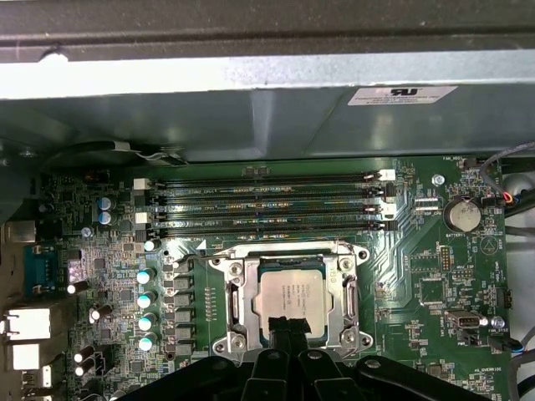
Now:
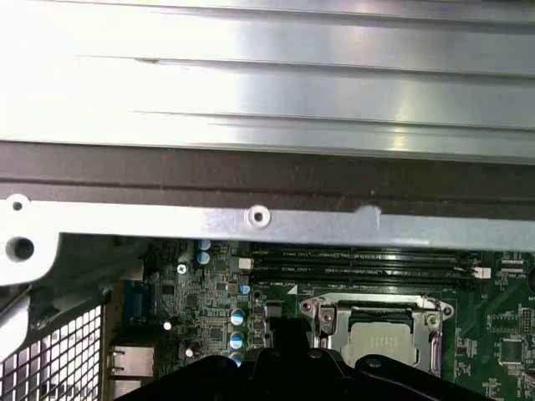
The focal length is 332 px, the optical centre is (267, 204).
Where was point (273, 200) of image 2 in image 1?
moved
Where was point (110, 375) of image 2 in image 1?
[6, 341]
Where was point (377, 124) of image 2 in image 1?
hidden
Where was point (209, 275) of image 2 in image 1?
[116, 236]
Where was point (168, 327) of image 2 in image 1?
[72, 290]
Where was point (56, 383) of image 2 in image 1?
out of view
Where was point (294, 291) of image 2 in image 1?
[203, 246]
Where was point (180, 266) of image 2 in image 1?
[84, 230]
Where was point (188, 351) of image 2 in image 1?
[94, 313]
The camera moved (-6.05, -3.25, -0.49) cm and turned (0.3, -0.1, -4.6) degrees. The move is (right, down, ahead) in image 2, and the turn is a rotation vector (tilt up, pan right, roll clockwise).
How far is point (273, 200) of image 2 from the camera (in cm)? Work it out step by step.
In image 1: it moved, so can't triangulate
Depth: about 6.8 cm
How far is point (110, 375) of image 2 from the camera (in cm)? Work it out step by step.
In image 1: (6, 341)
Lens distortion: small
With the camera's turn undone = (6, 341) rotated by (-0.3, 0.1, 4.6) degrees = (-4, 321)
Shift in x = -4 - 110 = -114 px
Pixels from centre = -4 - 267 = -271 px
Depth = (focal length * move right - pixels from centre * move ahead) / shift = (332 * (-6.05) - (-271) * (-0.49)) / (-114) = (-2008.6 - 132.79) / (-114) = -2141.39 / (-114) = 18.8 cm
